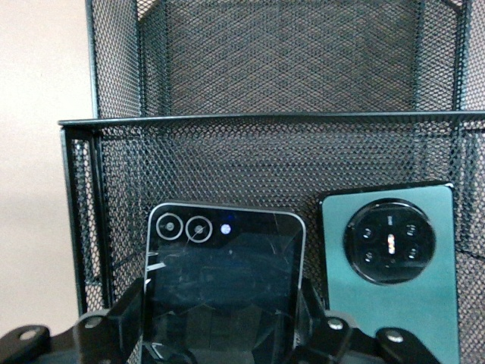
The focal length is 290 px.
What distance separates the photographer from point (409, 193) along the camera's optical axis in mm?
157

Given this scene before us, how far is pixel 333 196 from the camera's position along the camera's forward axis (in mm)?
160

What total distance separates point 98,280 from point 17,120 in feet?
0.77

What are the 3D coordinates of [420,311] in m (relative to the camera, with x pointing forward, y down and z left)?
(0.160, 0.071, -0.097)

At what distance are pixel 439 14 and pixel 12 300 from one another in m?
0.50

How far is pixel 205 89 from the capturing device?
0.939ft

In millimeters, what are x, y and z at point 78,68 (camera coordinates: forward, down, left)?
(291, -115, 166)

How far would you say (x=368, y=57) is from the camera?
0.28 meters

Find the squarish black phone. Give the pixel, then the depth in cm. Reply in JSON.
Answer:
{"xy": [220, 284], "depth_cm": 13.5}

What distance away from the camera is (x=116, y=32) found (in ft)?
0.60

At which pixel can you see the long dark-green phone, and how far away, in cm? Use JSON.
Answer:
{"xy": [394, 273], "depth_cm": 15.8}

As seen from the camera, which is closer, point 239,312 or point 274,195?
point 239,312

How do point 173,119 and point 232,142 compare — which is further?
point 232,142

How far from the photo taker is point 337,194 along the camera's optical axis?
161 mm

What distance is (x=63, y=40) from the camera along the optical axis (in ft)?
0.95

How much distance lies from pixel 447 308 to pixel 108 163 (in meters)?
0.21

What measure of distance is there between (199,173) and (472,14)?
0.25 metres

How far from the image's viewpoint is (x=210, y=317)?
13.5 centimetres
